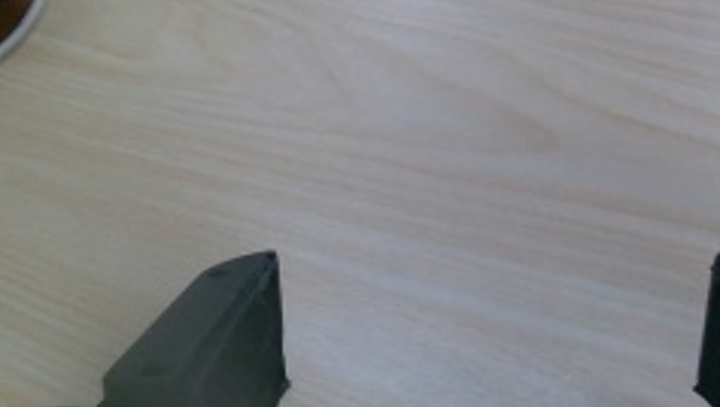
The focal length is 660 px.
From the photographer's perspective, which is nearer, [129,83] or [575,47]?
[575,47]

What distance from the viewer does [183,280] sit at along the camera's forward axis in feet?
0.516

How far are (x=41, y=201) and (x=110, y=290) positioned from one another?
0.038 meters

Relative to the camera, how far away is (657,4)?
18.2 centimetres

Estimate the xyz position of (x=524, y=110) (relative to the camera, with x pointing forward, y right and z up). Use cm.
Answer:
(16.8, 4.2, 2.4)

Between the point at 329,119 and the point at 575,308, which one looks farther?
the point at 329,119

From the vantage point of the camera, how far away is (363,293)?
0.478ft

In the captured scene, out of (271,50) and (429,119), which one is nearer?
(429,119)

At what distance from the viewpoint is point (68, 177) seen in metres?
0.185

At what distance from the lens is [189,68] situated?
0.661ft

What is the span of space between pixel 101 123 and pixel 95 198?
0.027 metres

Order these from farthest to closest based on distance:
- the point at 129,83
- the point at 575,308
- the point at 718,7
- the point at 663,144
the point at 129,83 → the point at 718,7 → the point at 663,144 → the point at 575,308

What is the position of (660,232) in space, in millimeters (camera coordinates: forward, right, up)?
(140, 67, -6)

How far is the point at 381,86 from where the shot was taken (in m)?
0.182

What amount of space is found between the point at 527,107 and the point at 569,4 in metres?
0.042

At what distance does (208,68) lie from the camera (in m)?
0.200

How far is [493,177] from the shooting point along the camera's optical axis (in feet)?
0.516

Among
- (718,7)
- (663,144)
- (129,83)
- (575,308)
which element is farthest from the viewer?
(129,83)

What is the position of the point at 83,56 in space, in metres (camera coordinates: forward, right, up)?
(0.215, -0.083, 0.044)

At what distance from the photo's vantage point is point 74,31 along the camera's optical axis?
0.730ft

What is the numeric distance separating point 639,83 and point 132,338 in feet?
0.451

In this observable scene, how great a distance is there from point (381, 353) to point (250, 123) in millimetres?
78

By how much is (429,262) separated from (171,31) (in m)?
0.118
